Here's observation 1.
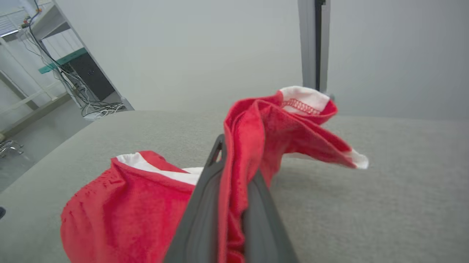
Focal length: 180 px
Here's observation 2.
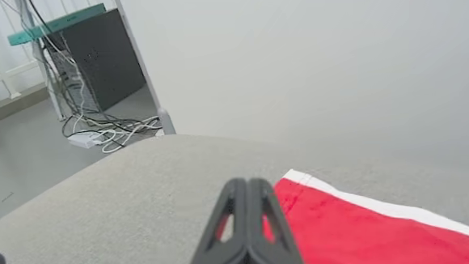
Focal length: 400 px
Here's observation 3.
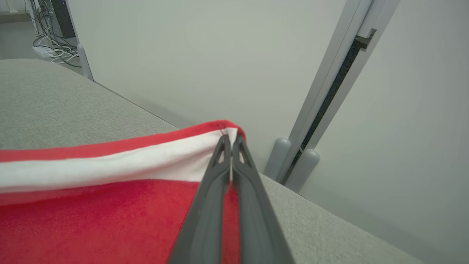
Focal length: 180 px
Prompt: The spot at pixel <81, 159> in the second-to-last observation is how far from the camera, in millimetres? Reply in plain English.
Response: Seen from the camera, the spot at pixel <81, 159> in the second-to-last observation lies at a depth of 1705 millimeters.

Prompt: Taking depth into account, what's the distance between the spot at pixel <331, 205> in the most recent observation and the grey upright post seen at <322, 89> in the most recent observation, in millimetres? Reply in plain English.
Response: The Euclidean distance from the spot at pixel <331, 205> in the most recent observation to the grey upright post seen at <322, 89> in the most recent observation measures 322 millimeters.

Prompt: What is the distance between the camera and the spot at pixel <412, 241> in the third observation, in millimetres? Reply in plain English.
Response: The spot at pixel <412, 241> in the third observation lies at roughly 391 millimeters from the camera.

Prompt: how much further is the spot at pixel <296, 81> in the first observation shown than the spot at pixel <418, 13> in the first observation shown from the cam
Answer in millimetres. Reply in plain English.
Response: The spot at pixel <296, 81> in the first observation shown is farther from the camera than the spot at pixel <418, 13> in the first observation shown by 201 millimeters.

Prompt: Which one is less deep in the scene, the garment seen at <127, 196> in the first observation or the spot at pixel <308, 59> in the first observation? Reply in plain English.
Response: The nearer to the camera, of the garment seen at <127, 196> in the first observation and the spot at pixel <308, 59> in the first observation, is the garment seen at <127, 196> in the first observation.

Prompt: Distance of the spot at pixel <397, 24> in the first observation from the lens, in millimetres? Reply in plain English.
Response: The picture puts the spot at pixel <397, 24> in the first observation at a depth of 369 millimeters.

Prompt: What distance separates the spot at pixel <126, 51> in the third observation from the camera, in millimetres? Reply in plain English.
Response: The depth of the spot at pixel <126, 51> in the third observation is 616 millimeters.

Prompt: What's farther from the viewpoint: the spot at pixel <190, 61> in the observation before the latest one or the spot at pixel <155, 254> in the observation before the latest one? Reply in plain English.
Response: Of the spot at pixel <190, 61> in the observation before the latest one and the spot at pixel <155, 254> in the observation before the latest one, the more remote from the camera is the spot at pixel <190, 61> in the observation before the latest one.

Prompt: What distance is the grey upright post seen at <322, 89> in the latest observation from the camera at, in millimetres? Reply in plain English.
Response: The picture puts the grey upright post seen at <322, 89> in the latest observation at a depth of 370 millimeters.

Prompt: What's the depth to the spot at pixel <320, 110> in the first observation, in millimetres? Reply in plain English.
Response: The spot at pixel <320, 110> in the first observation is at a depth of 134 millimeters.

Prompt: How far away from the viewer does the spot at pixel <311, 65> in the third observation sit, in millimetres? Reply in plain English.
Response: Measured from the camera, the spot at pixel <311, 65> in the third observation is 357 millimeters away.

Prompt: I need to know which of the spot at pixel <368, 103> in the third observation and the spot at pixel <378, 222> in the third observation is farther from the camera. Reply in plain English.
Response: Of the spot at pixel <368, 103> in the third observation and the spot at pixel <378, 222> in the third observation, the one farther from the camera is the spot at pixel <378, 222> in the third observation.

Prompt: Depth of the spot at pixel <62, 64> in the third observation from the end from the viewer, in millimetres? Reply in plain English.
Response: From where the picture was taken, the spot at pixel <62, 64> in the third observation from the end is about 1395 millimeters away.

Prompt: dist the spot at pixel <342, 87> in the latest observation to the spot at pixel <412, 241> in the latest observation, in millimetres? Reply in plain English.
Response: The spot at pixel <412, 241> in the latest observation lies at a distance from the spot at pixel <342, 87> in the latest observation of about 403 millimeters.

